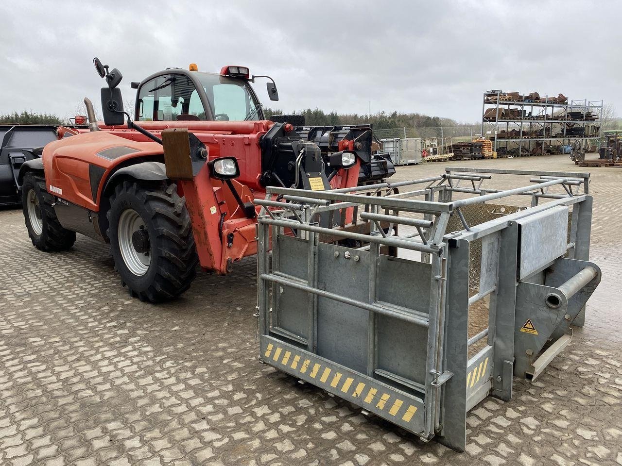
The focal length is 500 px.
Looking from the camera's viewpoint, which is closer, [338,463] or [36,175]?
[338,463]

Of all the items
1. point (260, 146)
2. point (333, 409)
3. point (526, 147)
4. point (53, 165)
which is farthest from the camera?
point (526, 147)

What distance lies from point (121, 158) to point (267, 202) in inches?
91.9

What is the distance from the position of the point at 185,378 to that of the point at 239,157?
228 cm

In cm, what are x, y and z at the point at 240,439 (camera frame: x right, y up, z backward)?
(-38, -111, -265)

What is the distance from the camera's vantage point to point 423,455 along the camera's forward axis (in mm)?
2490

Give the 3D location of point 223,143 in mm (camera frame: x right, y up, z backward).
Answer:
(-857, 876, -4871)

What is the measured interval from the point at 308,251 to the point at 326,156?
4.05m

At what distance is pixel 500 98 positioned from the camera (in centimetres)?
2806

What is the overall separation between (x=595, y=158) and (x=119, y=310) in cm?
3174

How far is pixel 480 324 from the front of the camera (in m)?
3.94

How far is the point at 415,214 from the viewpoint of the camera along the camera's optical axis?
9.21 meters

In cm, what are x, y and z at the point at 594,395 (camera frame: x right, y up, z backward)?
(174, -100, -304)

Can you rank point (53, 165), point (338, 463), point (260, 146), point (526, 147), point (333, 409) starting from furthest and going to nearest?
point (526, 147)
point (53, 165)
point (260, 146)
point (333, 409)
point (338, 463)

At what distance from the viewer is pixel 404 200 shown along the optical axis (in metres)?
2.43

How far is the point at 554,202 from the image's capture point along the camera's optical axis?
3.46 meters

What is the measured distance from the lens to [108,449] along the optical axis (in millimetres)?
2596

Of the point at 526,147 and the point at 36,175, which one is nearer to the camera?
the point at 36,175

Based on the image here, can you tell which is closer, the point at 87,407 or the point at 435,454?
the point at 435,454

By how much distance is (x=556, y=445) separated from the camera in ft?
8.36

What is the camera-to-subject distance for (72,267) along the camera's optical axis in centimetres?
610

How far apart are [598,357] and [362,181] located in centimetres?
715

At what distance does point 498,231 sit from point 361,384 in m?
1.13
